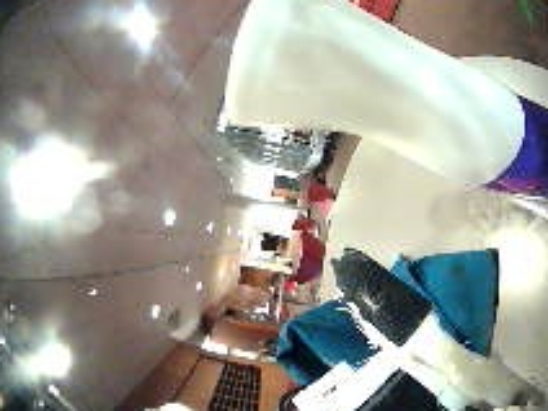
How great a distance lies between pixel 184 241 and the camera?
420.9 cm

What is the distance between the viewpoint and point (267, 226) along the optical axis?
6027 mm

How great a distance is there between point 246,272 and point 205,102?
5230 millimetres

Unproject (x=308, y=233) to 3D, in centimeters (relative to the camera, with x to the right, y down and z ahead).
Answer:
(33.3, 28.1, 187.1)

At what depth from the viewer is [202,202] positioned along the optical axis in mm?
4704

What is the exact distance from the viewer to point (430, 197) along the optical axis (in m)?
0.242

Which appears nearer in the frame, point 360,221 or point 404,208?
point 404,208

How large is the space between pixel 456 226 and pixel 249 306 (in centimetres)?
666.4

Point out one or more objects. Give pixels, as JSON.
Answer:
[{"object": "bottle", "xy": [386, 102]}]

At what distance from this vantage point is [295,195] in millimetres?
5526

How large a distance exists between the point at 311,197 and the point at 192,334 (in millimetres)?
4953

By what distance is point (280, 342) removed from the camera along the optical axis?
0.867 ft

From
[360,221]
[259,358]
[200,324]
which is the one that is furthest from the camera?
[200,324]

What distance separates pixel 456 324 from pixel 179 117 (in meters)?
4.076

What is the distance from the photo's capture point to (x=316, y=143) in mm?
4242

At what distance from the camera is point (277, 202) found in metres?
5.685

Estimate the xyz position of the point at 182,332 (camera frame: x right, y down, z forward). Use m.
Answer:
(-2.328, 2.995, 4.090)

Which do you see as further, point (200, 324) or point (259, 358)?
point (200, 324)
